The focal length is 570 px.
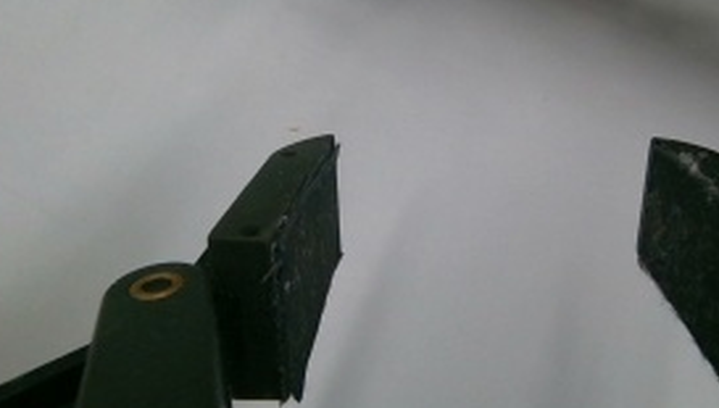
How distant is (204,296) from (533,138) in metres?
0.188

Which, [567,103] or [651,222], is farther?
[567,103]

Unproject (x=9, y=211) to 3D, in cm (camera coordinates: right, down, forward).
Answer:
(-10.1, 0.2, 18.2)

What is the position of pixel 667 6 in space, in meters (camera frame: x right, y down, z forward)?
(0.166, -0.107, 0.284)

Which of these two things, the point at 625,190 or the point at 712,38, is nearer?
the point at 625,190

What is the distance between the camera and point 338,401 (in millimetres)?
174

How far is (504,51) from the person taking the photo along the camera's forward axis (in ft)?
0.813

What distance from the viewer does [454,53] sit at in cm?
24.2

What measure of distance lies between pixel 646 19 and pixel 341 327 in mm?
225

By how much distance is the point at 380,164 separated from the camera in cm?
21.2

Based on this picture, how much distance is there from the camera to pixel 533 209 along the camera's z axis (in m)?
0.216

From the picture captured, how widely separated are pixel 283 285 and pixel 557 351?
0.476 ft

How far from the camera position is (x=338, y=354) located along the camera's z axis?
7.08 inches

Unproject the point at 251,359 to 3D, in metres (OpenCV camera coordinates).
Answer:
(-0.014, 0.020, 0.078)

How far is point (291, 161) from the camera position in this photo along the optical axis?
9.5 cm

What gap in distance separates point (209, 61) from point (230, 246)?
16.0 centimetres

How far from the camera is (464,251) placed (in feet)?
0.665

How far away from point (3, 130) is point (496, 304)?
0.551 ft

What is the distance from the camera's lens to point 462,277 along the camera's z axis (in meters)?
0.198

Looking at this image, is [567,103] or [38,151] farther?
[567,103]

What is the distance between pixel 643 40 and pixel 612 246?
0.122m

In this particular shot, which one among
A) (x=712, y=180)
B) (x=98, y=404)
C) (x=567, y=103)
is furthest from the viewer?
(x=567, y=103)

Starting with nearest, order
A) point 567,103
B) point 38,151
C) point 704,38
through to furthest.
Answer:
point 38,151 < point 567,103 < point 704,38
